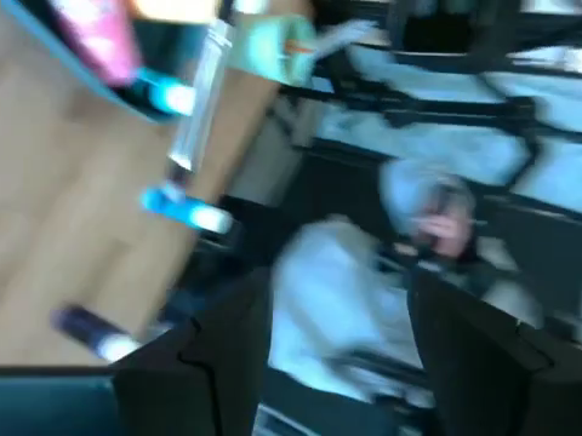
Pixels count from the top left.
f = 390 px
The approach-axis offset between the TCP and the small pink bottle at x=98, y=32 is 24.4cm.
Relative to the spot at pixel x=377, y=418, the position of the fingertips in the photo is higher.
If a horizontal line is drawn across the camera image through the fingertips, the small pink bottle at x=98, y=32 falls above it.
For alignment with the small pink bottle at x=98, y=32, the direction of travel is left.
